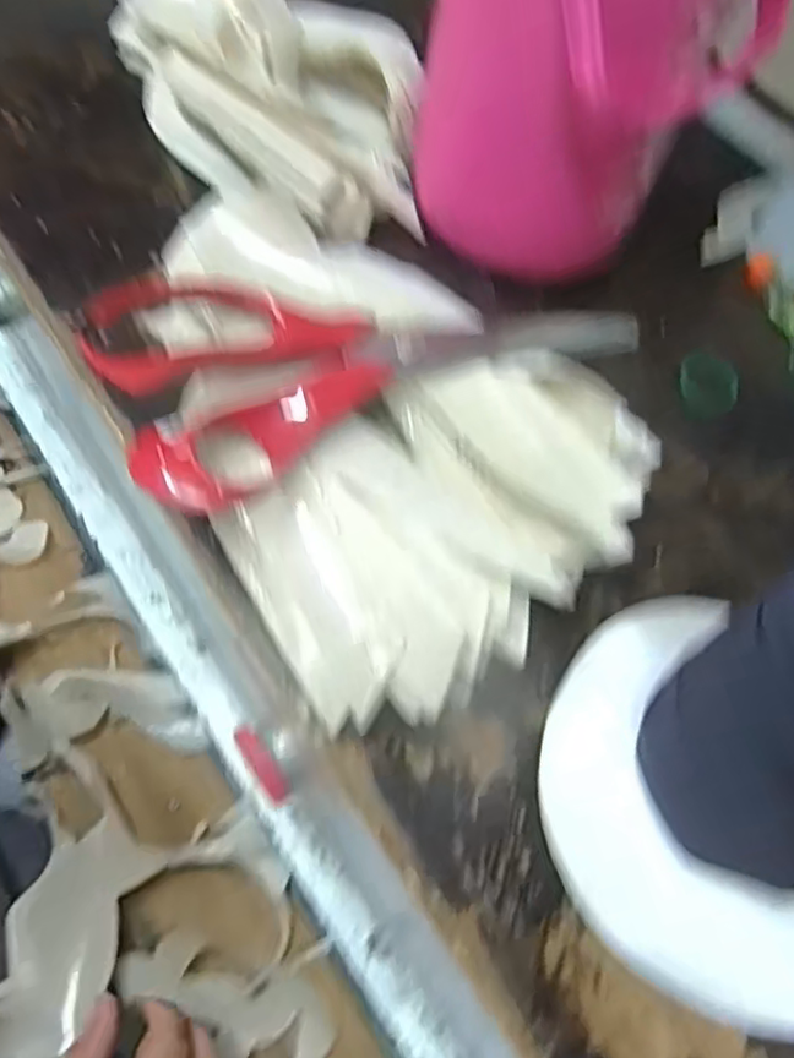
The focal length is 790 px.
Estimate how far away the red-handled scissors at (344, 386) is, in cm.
28.6
